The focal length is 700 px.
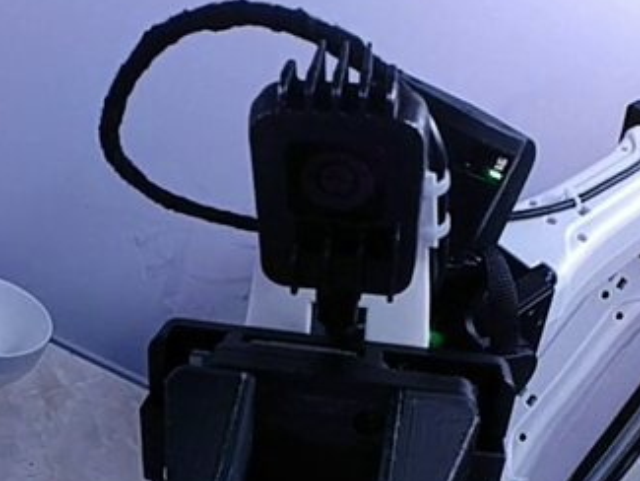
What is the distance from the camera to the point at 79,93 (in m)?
0.642

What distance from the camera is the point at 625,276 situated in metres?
0.448

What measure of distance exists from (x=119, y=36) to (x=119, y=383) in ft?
1.087

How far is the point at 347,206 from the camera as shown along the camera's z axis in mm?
175

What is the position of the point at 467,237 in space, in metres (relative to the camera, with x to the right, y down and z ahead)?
(0.055, -0.001, 0.256)

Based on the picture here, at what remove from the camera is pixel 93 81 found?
638 millimetres

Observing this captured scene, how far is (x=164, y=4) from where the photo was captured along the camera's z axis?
2.015 feet

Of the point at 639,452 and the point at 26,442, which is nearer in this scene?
the point at 26,442

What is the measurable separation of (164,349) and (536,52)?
1.764 ft

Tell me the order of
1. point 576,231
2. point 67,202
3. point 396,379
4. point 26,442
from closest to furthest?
1. point 396,379
2. point 576,231
3. point 26,442
4. point 67,202

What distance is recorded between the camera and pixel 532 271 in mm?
314

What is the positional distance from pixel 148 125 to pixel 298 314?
48.8 centimetres

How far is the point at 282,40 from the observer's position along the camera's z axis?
62.0 cm

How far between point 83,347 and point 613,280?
0.544 m

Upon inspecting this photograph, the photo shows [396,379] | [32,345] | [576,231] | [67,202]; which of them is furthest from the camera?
[67,202]

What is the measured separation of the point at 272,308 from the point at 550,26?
1.683 feet

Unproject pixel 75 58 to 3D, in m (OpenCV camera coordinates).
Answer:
(-0.232, -0.180, 0.631)

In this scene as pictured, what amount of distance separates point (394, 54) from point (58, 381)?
0.427 meters

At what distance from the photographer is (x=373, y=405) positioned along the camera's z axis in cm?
16.3

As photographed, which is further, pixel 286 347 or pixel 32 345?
pixel 32 345

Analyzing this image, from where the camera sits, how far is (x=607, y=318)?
0.459m

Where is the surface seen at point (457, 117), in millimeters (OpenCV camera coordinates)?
(50, -44, 247)

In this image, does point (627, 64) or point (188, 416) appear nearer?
point (188, 416)
